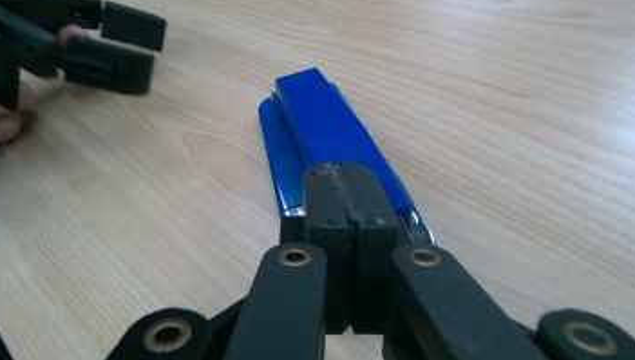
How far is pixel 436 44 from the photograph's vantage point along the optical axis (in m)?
0.258

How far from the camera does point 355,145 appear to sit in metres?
0.165

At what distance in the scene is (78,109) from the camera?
10.39 inches

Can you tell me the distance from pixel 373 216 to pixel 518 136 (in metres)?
0.154

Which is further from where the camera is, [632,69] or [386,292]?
[632,69]

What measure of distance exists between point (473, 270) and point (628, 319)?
5.3 cm

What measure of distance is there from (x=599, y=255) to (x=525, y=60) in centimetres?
12.9

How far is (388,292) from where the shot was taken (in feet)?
0.250

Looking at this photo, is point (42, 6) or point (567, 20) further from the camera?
point (567, 20)

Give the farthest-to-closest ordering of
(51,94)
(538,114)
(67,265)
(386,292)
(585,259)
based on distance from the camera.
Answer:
(51,94), (538,114), (67,265), (585,259), (386,292)

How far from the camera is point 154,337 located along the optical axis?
0.055 meters

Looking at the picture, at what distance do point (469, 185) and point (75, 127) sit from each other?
0.243m

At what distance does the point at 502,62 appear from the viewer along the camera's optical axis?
23.9cm

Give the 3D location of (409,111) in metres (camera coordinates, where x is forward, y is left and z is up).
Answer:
(0.222, -0.052, 0.039)

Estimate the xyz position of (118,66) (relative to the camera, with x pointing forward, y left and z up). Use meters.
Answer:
(0.194, 0.100, 0.058)

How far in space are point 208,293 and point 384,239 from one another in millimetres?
115

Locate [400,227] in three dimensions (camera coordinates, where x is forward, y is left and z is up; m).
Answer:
(0.088, -0.018, -0.010)

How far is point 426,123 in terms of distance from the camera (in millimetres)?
215

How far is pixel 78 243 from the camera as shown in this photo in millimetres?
194

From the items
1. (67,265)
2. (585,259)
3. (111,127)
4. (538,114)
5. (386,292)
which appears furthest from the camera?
(111,127)

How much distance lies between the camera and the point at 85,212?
0.205 meters

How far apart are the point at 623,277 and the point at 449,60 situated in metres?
0.150

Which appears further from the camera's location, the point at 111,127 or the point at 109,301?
the point at 111,127
